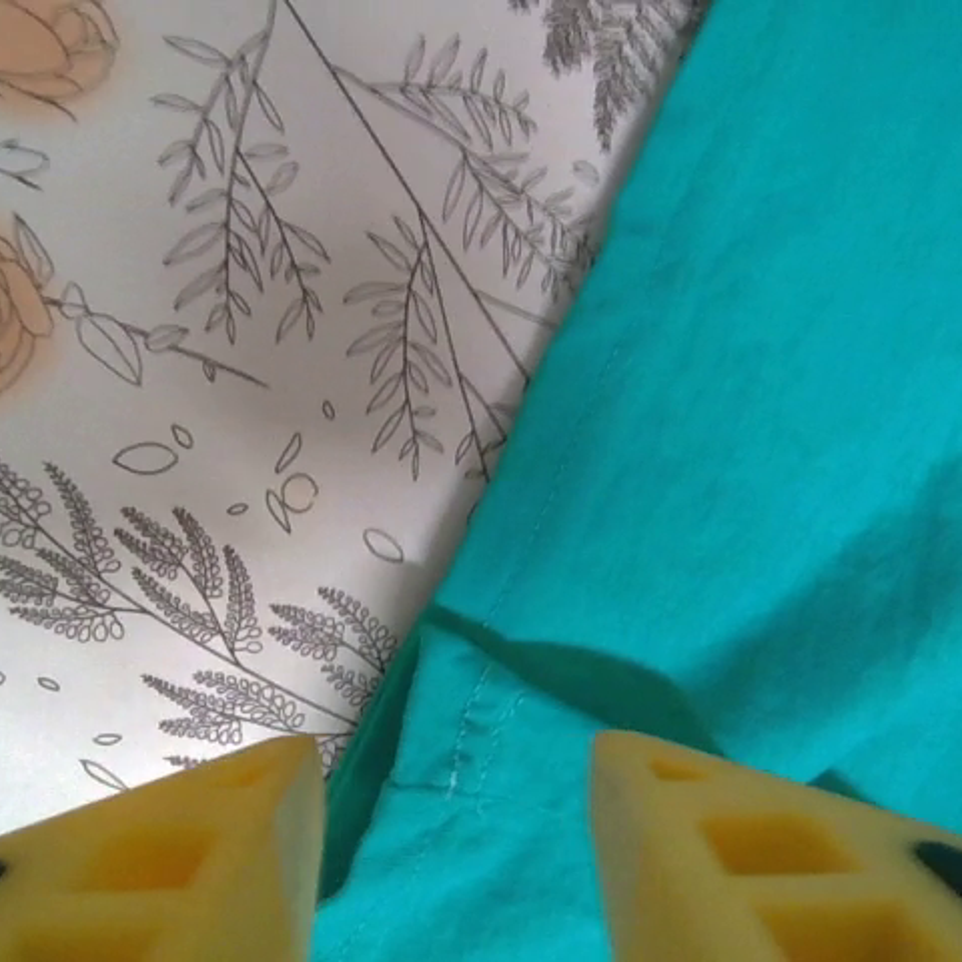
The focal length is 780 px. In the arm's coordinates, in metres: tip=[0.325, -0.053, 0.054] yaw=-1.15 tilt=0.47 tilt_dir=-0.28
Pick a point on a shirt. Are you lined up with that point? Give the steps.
Shirt: pixel (796, 401)
Where the gripper would land: (383, 667)
Error right in the picture ≈ 0.081 m
Error up in the picture ≈ 0.043 m
Picture right, in the arm's axes = (cos(yaw), sin(yaw)) = (cos(-1.15), sin(-1.15)) = (0.408, -0.913)
Picture up, in the arm's axes = (-sin(yaw), cos(yaw)) = (0.913, 0.408)
Move = error right × picture right + error up × picture up = 0.081 × (0.408, -0.913) + 0.043 × (0.913, 0.408) = (0.072, -0.056) m
Goal = tip + move = (0.325, -0.053) + (0.072, -0.056) = (0.397, -0.109) m
Length of the move = √(0.072² + (-0.056)²) = 0.091 m
Lined up (within 0.02 m)? 0.091 ≥ 0.02, so no
